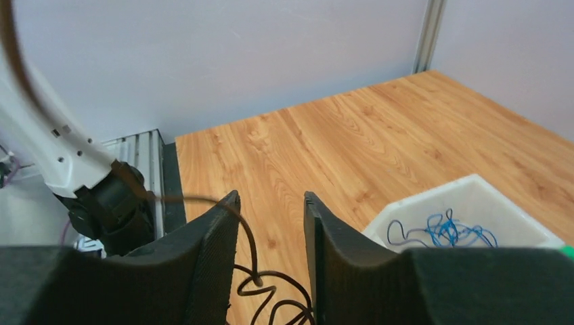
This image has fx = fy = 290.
In the gripper's forward direction, the gap from the tips to the white bin near (481,206) measures 121 mm.
The side offset from the fingertips to the white bin near (481,206) works out to 268 mm to the right.
